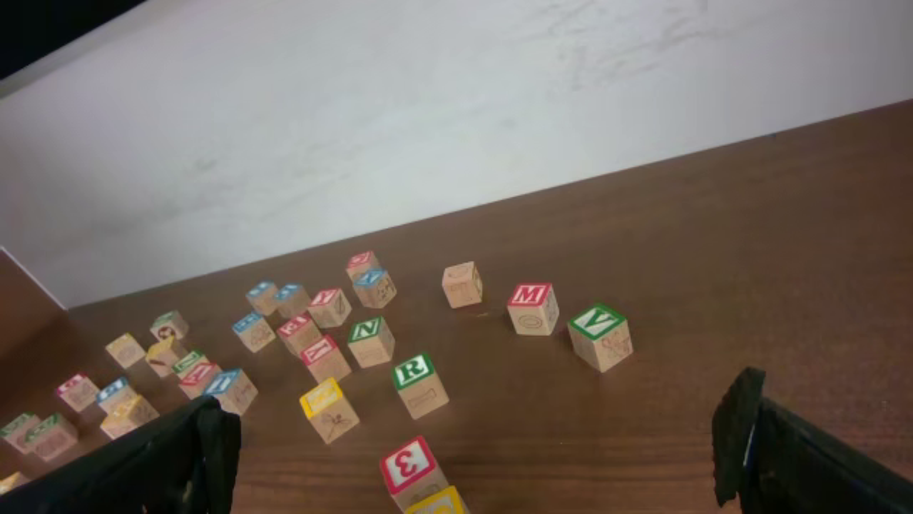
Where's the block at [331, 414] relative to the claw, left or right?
left

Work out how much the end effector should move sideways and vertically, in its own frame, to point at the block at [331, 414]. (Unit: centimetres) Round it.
9 centimetres to the left, then 18 centimetres down

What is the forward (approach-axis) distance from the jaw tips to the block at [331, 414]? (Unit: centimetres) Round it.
20 centimetres

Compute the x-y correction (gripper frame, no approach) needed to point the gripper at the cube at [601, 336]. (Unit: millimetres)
97 millimetres to the right, then 105 millimetres down

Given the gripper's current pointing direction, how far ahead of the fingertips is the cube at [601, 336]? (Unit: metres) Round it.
0.19 metres

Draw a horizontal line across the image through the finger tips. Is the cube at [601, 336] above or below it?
above

